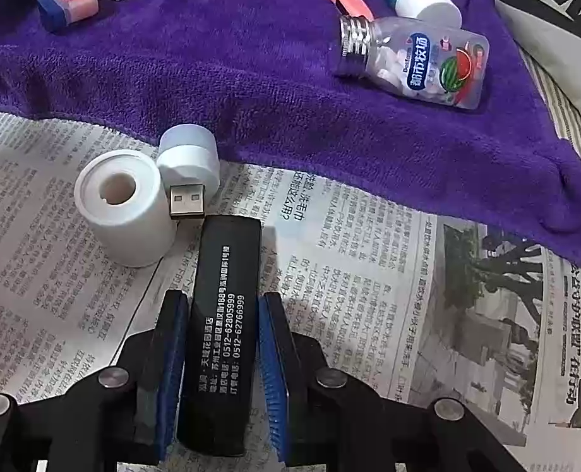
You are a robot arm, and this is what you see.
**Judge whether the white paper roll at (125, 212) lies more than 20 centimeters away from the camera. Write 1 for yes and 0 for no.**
0

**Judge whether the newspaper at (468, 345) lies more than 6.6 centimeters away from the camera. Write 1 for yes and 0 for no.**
1

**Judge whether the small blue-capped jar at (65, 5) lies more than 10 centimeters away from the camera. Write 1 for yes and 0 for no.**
1

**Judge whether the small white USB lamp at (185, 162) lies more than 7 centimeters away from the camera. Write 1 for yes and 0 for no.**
1

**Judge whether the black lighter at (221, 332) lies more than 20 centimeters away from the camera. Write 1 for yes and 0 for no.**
0

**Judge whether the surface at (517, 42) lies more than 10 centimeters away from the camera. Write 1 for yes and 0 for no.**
1

